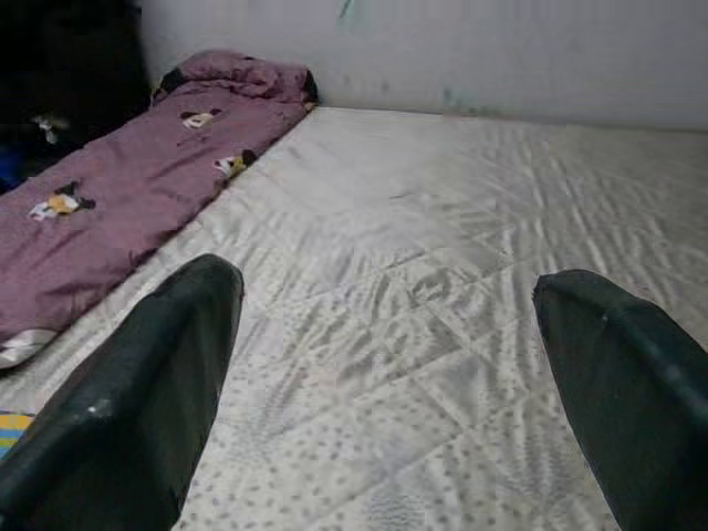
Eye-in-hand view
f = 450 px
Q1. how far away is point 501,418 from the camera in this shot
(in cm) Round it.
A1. 49 centimeters.

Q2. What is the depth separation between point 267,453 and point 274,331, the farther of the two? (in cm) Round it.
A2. 14 centimeters.

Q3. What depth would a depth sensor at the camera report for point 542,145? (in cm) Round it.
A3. 112 centimeters.

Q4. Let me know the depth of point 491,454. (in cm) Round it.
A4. 46 centimeters.

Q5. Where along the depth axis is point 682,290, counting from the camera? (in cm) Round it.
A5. 67 centimeters.

